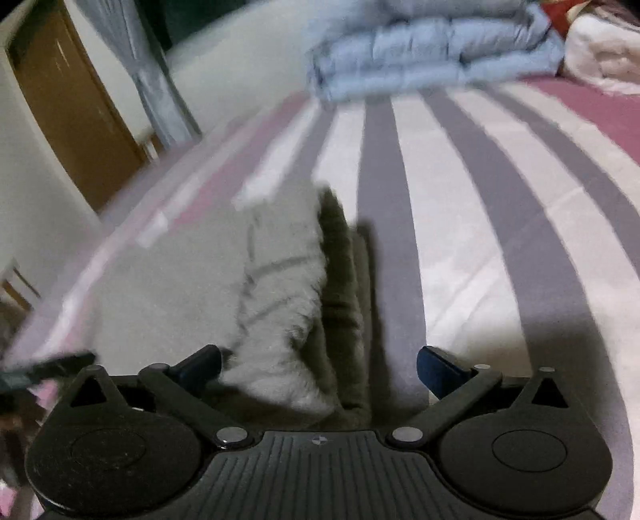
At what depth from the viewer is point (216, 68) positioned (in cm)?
116.6

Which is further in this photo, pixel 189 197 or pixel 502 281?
pixel 189 197

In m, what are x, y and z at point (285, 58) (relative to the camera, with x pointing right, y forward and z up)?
(-0.163, 1.122, 1.049)

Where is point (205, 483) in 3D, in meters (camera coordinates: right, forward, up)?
(-0.021, 0.042, -0.037)

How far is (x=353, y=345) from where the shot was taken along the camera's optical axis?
12.2 centimetres

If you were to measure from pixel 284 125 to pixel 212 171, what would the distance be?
0.176 m

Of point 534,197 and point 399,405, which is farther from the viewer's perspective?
point 534,197

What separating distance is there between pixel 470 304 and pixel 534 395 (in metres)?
0.085

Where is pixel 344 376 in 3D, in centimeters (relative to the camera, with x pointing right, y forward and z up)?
(1.0, 11.6, -4.0)

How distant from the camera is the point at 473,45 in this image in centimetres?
35.8

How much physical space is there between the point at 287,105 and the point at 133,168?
139.9 cm

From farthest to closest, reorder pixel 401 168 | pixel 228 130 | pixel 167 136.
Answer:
pixel 167 136 → pixel 228 130 → pixel 401 168

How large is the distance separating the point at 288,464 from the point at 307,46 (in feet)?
2.048

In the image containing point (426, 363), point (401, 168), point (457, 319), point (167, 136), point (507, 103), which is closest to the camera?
point (426, 363)

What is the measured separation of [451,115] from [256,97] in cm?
129.0

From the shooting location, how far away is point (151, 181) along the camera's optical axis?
2.426 feet

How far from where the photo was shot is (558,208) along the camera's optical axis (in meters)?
0.156

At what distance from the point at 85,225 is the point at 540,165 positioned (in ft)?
8.771

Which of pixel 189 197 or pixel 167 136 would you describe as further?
pixel 167 136

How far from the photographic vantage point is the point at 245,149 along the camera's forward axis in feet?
1.666

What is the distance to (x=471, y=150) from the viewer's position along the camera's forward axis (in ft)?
0.775

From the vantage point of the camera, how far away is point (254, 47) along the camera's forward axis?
1088 mm

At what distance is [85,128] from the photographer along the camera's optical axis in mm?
1310
